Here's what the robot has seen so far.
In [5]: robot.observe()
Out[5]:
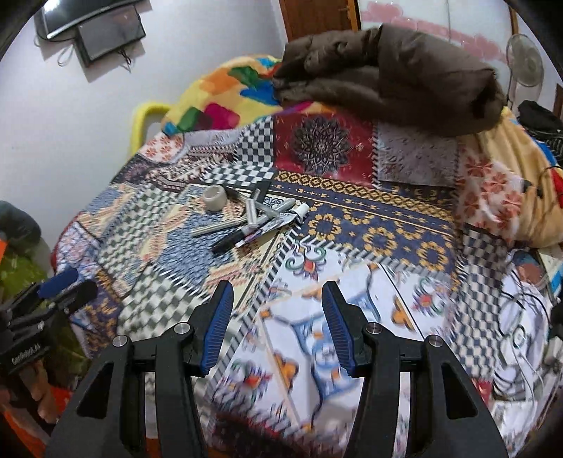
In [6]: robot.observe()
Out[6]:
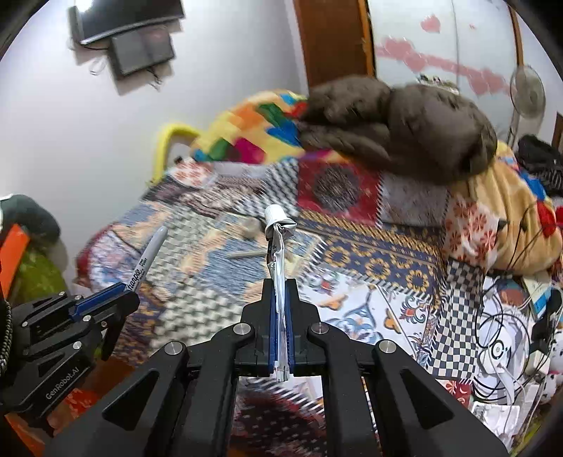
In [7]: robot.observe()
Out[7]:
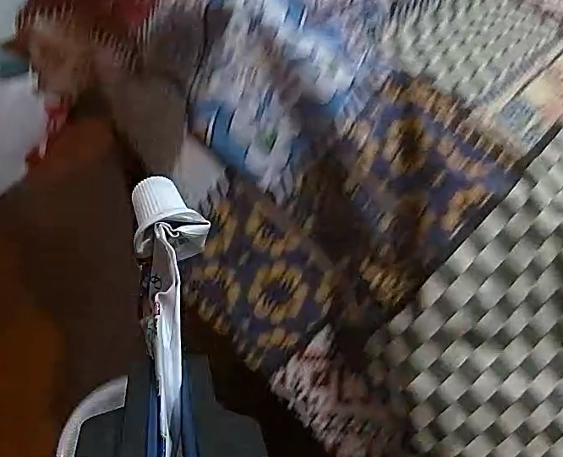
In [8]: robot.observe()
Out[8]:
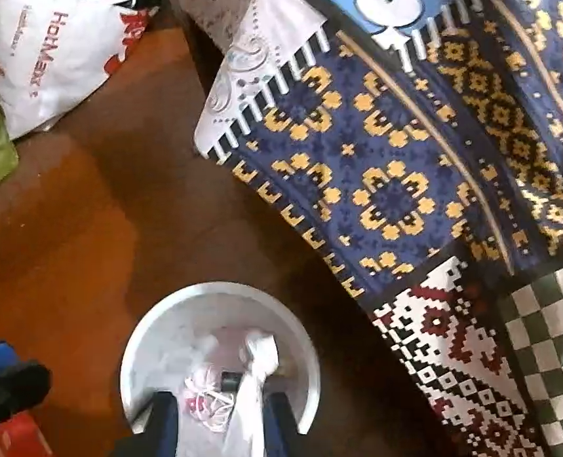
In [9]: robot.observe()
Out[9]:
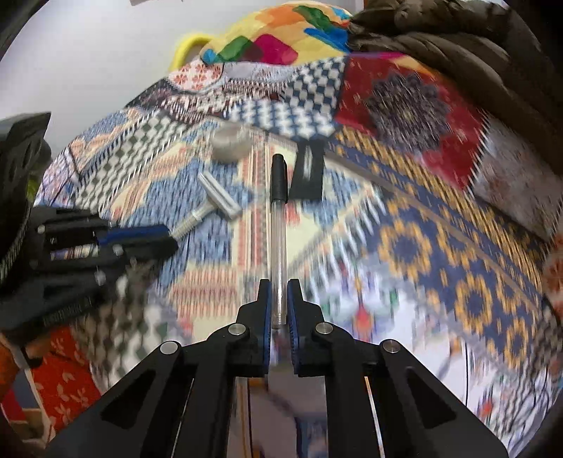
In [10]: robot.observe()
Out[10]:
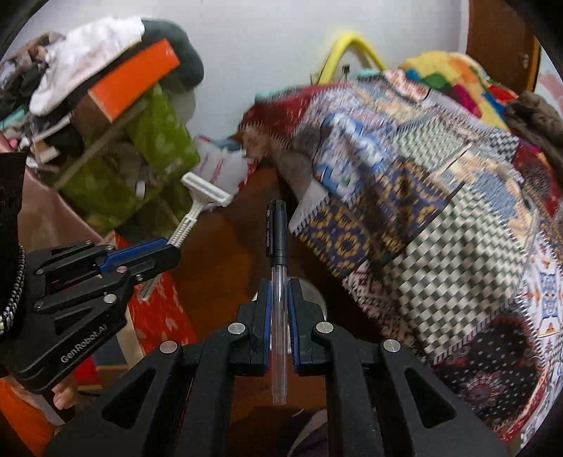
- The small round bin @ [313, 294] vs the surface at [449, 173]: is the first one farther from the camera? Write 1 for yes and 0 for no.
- 1
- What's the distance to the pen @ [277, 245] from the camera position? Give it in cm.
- Roughly 13.5 centimeters.
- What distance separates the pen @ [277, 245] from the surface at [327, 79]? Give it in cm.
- Roughly 122.7 centimeters.
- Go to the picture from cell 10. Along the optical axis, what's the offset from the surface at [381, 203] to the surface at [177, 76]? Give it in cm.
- Roughly 29.0 centimeters.
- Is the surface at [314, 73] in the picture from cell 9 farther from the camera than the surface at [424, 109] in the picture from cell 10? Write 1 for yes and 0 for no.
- 0
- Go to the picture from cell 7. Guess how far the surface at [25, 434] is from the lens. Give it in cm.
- Roughly 63.2 centimeters.
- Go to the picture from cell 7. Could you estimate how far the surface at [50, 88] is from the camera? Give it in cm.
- Roughly 57.4 centimeters.
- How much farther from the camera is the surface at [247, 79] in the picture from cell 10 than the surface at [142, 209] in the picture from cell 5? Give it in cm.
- 48.6 centimeters.
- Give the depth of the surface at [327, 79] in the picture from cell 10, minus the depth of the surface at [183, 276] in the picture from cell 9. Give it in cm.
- 81.5 centimeters.
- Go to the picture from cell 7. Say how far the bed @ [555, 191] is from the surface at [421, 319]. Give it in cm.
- Roughly 12.6 centimeters.
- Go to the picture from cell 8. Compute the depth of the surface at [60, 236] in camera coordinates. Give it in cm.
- Roughly 60.3 centimeters.
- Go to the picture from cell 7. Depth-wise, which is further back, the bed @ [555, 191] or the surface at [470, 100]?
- The surface at [470, 100].
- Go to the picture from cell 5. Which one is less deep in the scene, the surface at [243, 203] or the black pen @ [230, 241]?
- The black pen @ [230, 241].
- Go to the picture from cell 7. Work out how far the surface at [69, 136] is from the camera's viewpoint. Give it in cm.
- Roughly 94.6 centimeters.
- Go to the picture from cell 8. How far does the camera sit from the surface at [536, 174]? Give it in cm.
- Roughly 16.4 centimeters.
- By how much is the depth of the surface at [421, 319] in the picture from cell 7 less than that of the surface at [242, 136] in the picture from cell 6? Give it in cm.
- 37.4 centimeters.
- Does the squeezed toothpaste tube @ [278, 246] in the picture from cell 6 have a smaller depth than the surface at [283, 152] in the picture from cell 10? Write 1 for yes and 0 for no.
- 1
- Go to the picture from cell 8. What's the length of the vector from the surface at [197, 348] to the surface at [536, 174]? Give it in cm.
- Roughly 44.7 centimeters.
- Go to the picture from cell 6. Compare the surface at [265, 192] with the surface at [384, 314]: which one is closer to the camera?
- The surface at [384, 314].
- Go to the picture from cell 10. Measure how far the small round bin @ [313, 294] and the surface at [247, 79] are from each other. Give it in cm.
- Roughly 101.7 centimeters.
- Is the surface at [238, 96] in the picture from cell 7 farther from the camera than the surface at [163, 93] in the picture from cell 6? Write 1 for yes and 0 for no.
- 0
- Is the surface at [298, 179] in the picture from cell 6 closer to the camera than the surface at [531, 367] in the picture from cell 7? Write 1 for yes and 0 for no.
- 0
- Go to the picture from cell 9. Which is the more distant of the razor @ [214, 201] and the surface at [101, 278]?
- The razor @ [214, 201].
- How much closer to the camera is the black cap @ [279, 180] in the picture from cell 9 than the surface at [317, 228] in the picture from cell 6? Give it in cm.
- 24.2 centimeters.
